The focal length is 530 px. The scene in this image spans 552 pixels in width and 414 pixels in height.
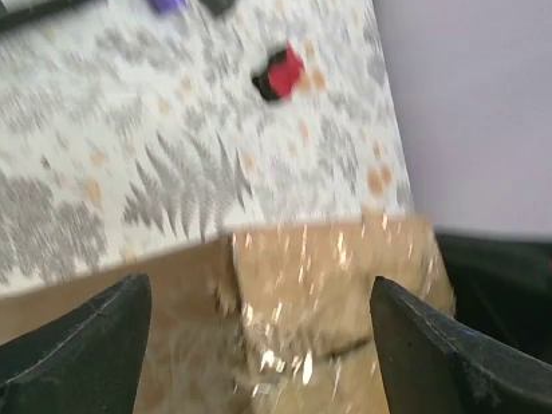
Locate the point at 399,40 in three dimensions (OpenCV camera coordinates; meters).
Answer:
(0.203, -0.271, 0.873)

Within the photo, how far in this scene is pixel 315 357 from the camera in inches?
7.66

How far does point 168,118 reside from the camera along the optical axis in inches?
18.05

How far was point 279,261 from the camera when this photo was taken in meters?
0.189

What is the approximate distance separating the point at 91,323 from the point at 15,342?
0.015 meters

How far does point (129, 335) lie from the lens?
128mm

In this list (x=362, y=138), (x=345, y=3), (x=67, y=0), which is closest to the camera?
(x=67, y=0)

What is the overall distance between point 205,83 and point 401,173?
15.32 inches

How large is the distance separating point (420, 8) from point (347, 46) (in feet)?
0.624

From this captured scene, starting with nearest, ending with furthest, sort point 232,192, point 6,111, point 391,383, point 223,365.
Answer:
point 391,383 < point 223,365 < point 6,111 < point 232,192

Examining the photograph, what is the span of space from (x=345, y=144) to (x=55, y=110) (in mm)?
396

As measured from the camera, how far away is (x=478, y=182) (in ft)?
2.596

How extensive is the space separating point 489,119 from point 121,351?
0.768 m

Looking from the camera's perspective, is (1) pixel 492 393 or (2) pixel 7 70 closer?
(1) pixel 492 393

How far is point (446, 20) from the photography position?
32.59 inches

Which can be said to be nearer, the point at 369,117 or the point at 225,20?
the point at 225,20

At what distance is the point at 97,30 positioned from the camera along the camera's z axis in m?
0.422

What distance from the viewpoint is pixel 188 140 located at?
0.471m

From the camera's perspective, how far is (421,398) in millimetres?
103

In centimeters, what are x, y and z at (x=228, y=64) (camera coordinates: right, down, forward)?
(-4.8, -14.4, 53.9)

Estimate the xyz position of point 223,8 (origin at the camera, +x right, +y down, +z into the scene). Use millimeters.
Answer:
(-53, -197, 528)

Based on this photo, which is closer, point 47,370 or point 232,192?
point 47,370

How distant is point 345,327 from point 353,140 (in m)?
0.515
